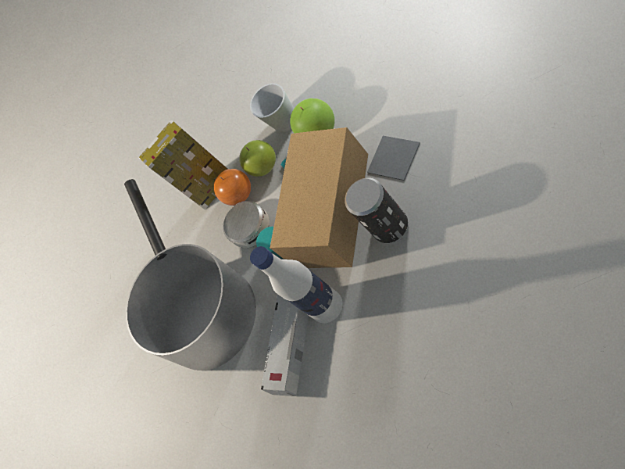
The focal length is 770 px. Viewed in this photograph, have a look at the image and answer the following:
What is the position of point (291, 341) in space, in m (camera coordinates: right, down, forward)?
(-0.035, 0.176, 1.262)

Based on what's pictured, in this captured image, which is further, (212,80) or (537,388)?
(212,80)

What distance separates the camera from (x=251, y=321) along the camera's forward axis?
4.426 ft

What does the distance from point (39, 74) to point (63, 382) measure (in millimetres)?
853

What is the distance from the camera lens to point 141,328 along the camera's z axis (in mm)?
1366

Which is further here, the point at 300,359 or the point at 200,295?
the point at 200,295

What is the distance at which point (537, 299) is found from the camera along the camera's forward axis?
1147mm

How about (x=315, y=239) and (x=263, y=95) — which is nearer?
(x=315, y=239)

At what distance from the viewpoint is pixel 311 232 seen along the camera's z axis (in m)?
1.26

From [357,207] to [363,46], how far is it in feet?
1.44

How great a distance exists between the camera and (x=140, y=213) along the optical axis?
1.41 metres

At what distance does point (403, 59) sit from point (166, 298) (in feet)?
2.07

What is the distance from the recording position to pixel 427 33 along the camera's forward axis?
1.44m

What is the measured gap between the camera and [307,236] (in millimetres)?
1260

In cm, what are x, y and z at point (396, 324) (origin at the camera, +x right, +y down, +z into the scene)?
(13.5, 14.4, 123.4)

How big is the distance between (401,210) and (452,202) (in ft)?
0.29

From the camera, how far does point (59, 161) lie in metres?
1.78
